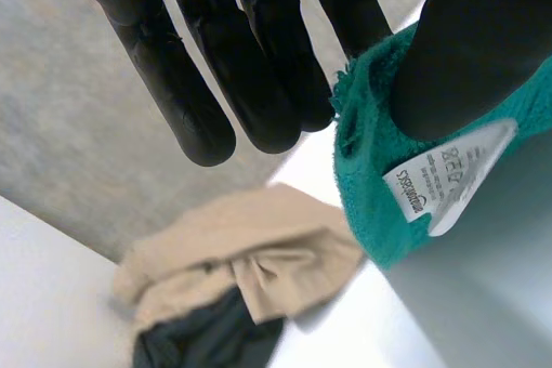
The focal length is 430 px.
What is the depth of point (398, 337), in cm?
33.5
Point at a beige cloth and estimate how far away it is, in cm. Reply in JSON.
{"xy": [274, 242], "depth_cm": 43.4}
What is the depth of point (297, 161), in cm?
74.7
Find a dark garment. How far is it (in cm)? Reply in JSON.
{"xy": [199, 364], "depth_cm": 40.9}
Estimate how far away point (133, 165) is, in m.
0.71
